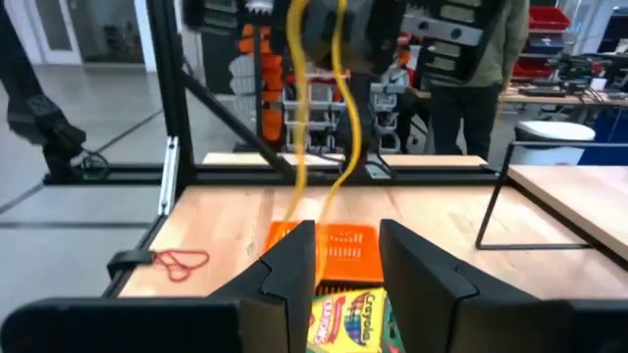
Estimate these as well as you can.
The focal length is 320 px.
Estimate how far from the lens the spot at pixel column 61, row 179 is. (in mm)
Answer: I'd estimate 640 millimeters.
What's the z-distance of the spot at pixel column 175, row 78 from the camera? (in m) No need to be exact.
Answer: 0.57 meters, roughly.
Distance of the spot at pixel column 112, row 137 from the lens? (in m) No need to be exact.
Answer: It's roughly 2.96 meters from the lens.
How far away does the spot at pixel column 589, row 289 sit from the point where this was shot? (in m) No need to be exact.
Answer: Maybe 0.44 meters.
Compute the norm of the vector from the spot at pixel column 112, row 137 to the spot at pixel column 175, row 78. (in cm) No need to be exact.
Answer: Somewhere around 292 centimeters.
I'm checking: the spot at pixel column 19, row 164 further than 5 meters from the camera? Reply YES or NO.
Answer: NO.
